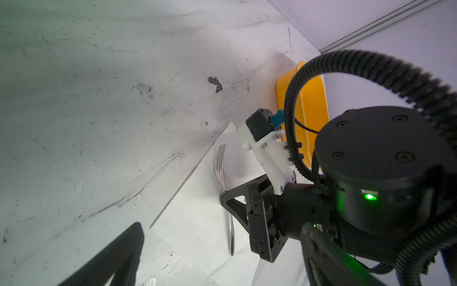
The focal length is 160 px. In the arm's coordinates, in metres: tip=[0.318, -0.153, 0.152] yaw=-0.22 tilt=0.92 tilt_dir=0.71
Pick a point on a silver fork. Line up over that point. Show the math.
Silver fork: pixel (219, 157)
Spot straight below the gripper: (154, 206)
Gap right in the image ≈ 0.098 m
Gap up in the image ≈ 0.064 m
Image right, in the arm's axes = (cos(yaw), sin(yaw)) = (cos(-0.22), sin(-0.22)) = (0.976, -0.218)
Image up, in the arm's axes = (-sin(yaw), cos(yaw)) = (0.218, 0.976)
Move = gap right × image right + gap up × image up = 0.098 × (0.976, -0.218) + 0.064 × (0.218, 0.976) = (0.110, 0.041) m
Target = tip + move = (0.318, -0.153) + (0.110, 0.041) = (0.428, -0.112) m
Length of the move = √(0.110² + 0.041²) = 0.117 m
Lined up before moving (within 0.02 m)? 0.117 ≥ 0.02, so no
